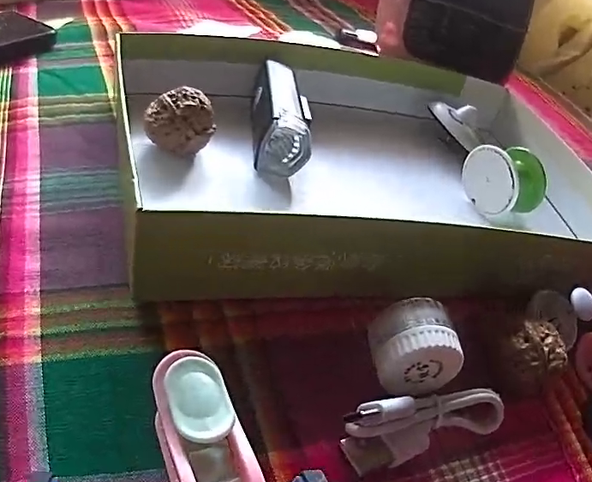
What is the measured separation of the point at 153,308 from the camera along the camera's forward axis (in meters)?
0.155

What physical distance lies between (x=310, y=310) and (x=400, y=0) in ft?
0.874

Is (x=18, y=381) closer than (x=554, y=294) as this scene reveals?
Yes

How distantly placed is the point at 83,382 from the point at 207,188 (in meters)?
0.096

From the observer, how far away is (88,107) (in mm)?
235

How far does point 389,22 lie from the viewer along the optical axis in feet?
1.160

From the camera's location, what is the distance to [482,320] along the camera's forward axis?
190mm

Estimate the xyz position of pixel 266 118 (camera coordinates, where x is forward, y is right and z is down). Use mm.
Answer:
(214, -11, -50)

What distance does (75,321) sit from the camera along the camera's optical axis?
0.144 meters

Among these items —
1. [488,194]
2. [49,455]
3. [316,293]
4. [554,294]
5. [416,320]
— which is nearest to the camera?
[49,455]

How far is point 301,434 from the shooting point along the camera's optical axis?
0.449 feet

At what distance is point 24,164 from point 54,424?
0.121 meters

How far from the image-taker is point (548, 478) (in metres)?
0.148

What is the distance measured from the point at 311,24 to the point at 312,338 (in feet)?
1.103

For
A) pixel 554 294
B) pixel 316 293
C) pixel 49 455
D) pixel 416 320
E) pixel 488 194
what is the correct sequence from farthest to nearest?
pixel 488 194, pixel 554 294, pixel 316 293, pixel 416 320, pixel 49 455

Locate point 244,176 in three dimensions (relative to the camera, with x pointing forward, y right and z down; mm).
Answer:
(216, -20, -27)

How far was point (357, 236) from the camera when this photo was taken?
0.510 ft

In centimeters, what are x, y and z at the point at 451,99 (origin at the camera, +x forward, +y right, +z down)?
(30.5, 9.6, -8.8)

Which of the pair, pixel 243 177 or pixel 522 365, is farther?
pixel 243 177

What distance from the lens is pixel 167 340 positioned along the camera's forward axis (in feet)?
0.484

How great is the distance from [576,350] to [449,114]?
0.138 metres

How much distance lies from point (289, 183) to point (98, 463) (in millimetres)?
138

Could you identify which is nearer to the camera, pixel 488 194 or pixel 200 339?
pixel 200 339
